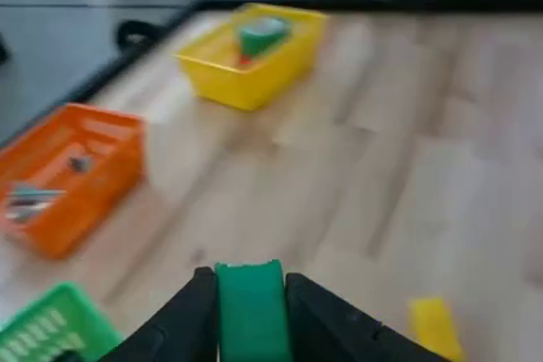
**Would a 400 mm slot accommodate the yellow basket widthwise?**
yes

